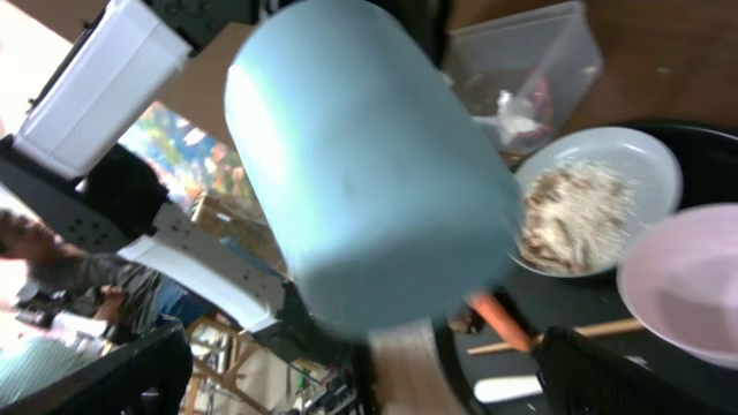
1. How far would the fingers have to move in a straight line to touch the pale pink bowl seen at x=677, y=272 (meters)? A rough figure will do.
approximately 0.33 m
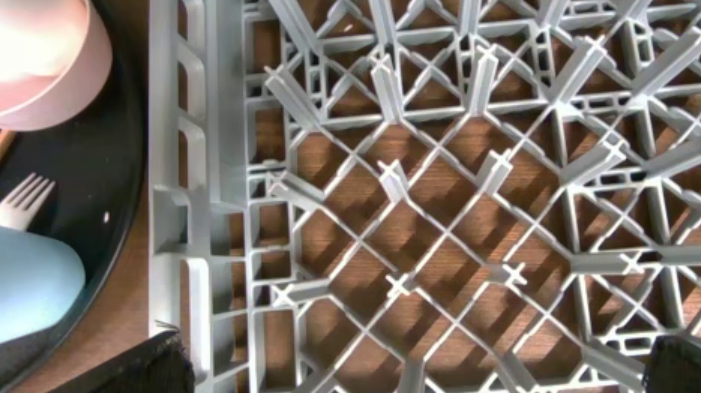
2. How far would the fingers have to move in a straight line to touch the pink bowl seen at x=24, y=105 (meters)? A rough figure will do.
approximately 0.30 m
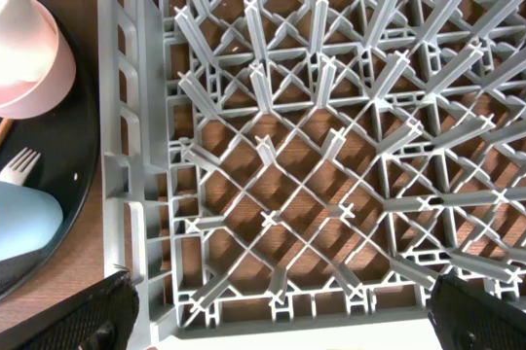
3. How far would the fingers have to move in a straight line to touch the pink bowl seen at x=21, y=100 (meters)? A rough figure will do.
approximately 0.30 m
